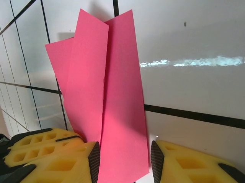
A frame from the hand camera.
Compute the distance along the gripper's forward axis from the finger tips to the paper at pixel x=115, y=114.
about 2.4 cm
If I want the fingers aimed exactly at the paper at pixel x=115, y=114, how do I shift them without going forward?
left 0.8 cm, up 0.9 cm
